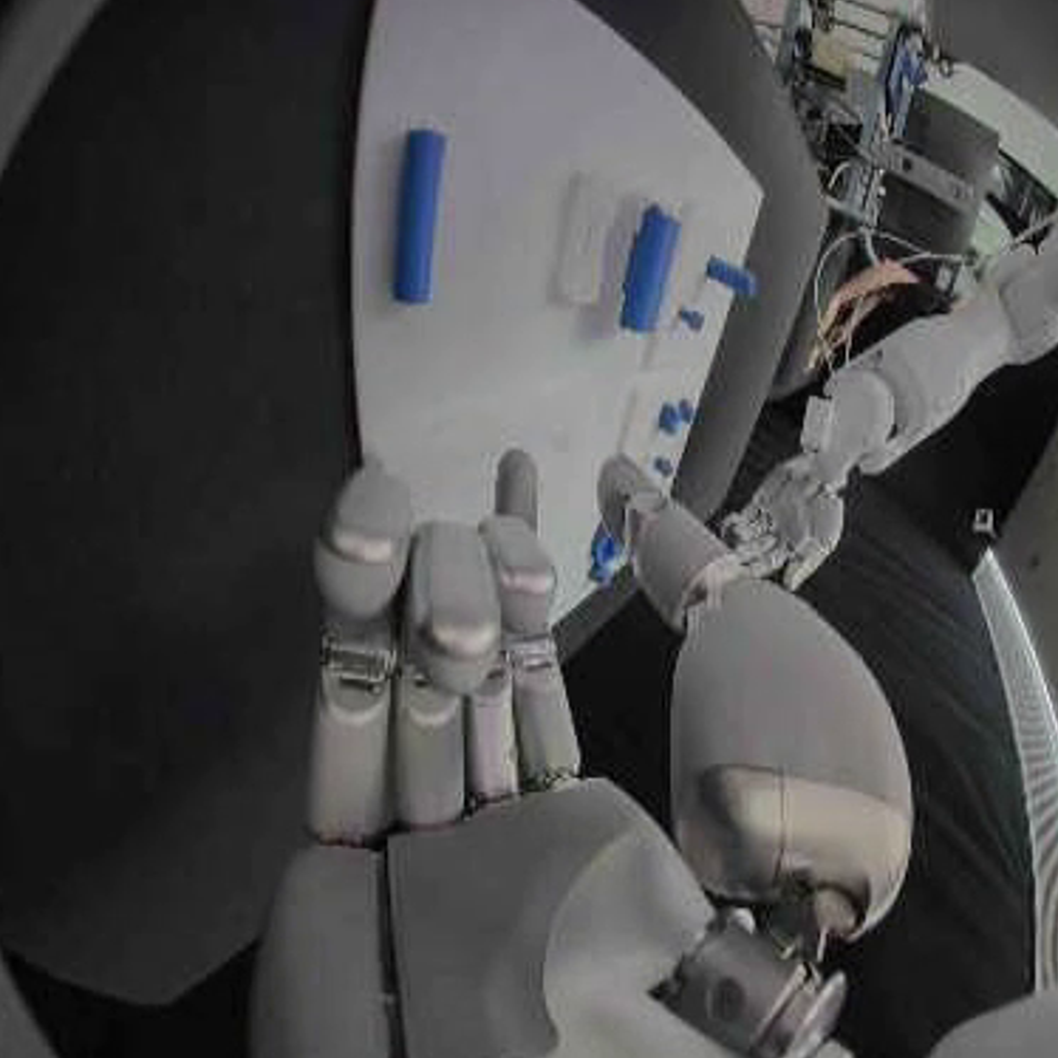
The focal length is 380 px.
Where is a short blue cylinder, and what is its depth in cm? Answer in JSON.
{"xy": [654, 247], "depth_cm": 18.3}
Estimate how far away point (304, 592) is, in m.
0.152
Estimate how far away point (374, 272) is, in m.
0.113
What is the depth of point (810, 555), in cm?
40.1
